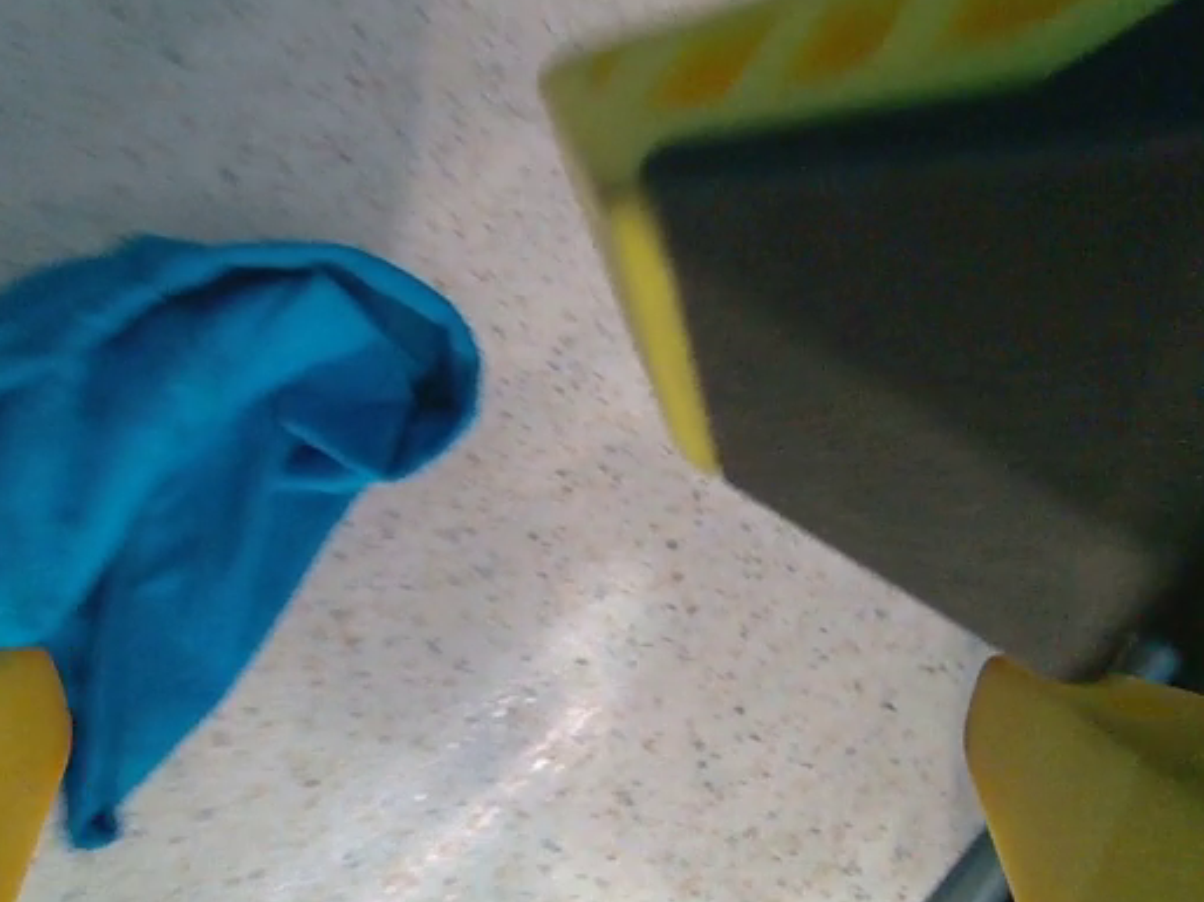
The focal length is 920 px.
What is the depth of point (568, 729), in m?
0.268
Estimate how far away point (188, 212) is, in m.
0.251
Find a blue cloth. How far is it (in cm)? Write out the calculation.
Location: (101, 462)
Edges: (113, 254), (113, 835)
Size in pixels = 835 - 254 = 581 px
Actual size ~ 13.5 cm
Distance = focal length * actual size / size in pixels = 920 * 13.5 / 581 = 21.4 cm
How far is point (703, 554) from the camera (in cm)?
29.1
